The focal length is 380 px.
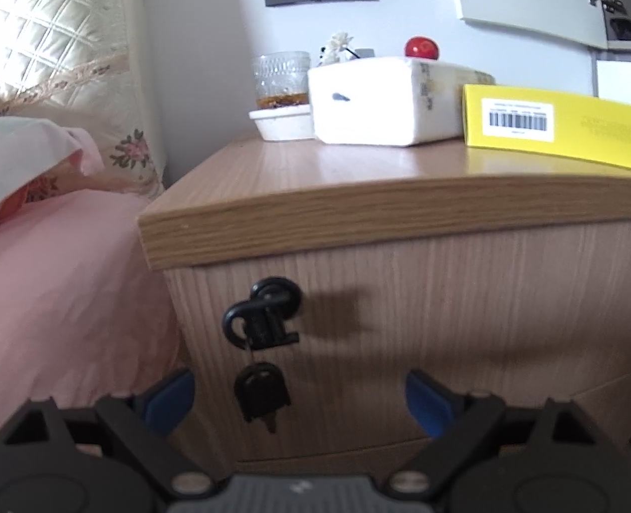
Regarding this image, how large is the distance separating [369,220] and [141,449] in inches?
4.48

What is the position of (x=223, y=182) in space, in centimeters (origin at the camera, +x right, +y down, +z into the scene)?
(-4.3, -3.5, 17.0)

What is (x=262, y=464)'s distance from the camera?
0.21 m

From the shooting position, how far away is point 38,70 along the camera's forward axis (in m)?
0.35

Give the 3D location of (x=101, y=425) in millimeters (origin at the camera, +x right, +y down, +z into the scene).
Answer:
(-54, 42, 75)

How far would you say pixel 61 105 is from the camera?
0.38 meters

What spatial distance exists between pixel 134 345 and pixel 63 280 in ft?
0.29

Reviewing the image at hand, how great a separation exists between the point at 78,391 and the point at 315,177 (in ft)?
0.66

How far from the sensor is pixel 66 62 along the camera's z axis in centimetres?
35.8

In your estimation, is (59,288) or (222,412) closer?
(222,412)

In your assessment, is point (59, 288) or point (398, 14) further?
point (398, 14)

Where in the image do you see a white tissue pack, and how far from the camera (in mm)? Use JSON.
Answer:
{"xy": [376, 101], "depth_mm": 215}

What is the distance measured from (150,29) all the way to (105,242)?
0.40 meters

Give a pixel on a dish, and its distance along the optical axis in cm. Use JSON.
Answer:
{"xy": [280, 91], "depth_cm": 41.6}

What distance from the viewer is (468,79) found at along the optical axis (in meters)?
0.24

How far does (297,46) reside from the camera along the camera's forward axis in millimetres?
517

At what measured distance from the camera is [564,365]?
0.21 meters

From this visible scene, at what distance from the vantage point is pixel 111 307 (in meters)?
0.27

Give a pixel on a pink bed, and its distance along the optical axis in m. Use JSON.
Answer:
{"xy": [32, 306], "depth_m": 0.189}

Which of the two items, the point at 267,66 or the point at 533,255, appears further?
the point at 267,66
